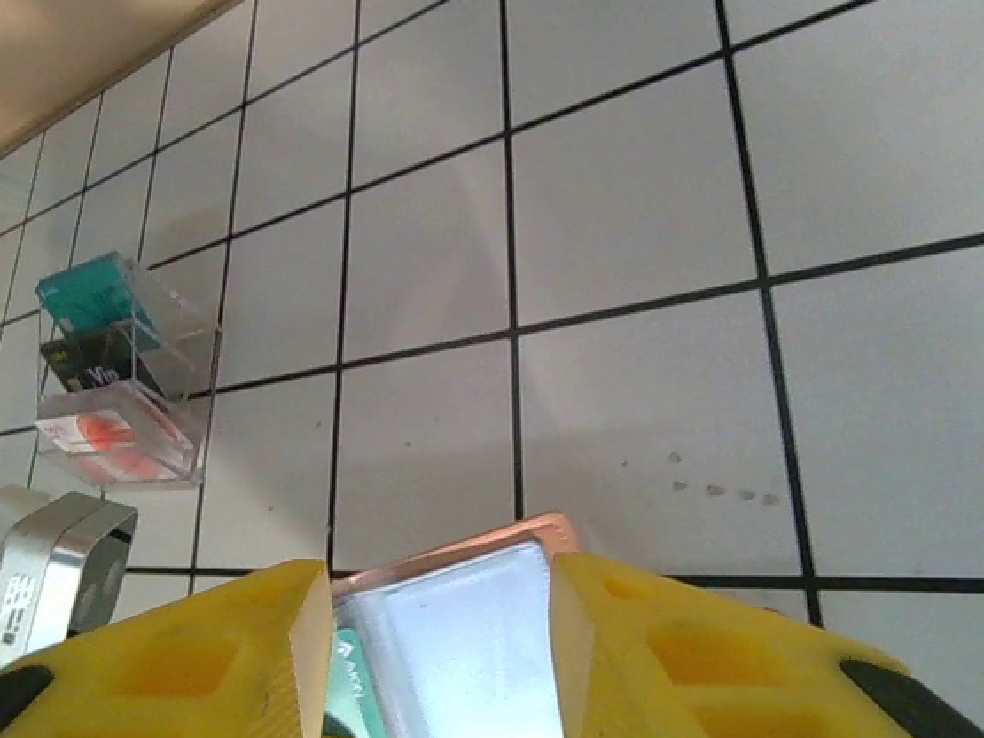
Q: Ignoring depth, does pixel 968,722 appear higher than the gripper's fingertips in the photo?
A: No
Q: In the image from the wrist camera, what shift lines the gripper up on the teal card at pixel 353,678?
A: 0.024 m to the left / 0.127 m down
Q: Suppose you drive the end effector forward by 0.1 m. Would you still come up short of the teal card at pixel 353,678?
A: No
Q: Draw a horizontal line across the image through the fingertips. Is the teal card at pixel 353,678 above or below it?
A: Below
